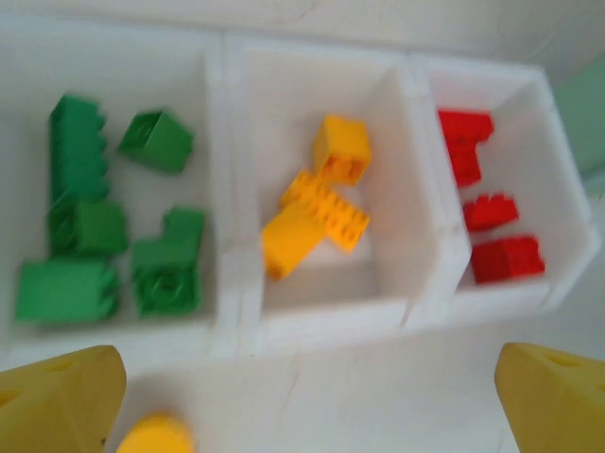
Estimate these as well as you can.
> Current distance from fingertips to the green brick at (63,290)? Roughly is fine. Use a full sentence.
Measured at the fingertips, my distance to the green brick at (63,290) is 16 centimetres.
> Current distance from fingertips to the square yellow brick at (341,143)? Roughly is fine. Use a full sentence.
Measured at the fingertips, my distance to the square yellow brick at (341,143) is 19 centimetres.
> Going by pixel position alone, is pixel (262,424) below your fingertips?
Yes.
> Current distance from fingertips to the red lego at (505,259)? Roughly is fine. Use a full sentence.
Measured at the fingertips, my distance to the red lego at (505,259) is 23 centimetres.
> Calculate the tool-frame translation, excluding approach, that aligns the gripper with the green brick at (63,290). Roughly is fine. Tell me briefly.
Go 13 centimetres left and 4 centimetres down.
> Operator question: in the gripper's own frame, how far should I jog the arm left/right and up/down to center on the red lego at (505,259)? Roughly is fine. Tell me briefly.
The gripper should go 15 centimetres right and 7 centimetres down.
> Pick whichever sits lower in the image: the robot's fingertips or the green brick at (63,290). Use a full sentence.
The robot's fingertips are lower in the image.
